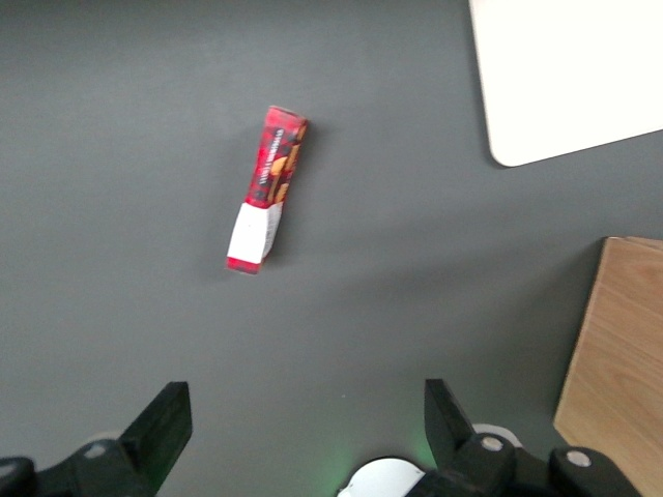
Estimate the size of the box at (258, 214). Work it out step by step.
True size ≈ 22.4 cm
Edges: (242, 272), (289, 111)
Apparent size = √((289 - 242)² + (272 - 111)²) = 168 px
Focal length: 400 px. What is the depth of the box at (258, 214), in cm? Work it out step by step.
Depth = focal length × true size / apparent size = 400 × 22.4 / 168 = 53.3 cm
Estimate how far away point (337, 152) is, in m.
0.58
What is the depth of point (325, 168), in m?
0.59
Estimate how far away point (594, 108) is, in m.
0.57
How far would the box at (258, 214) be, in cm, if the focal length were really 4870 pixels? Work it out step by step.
Depth = focal length × true size / apparent size = 4870 × 22.4 / 168 = 649.3 cm
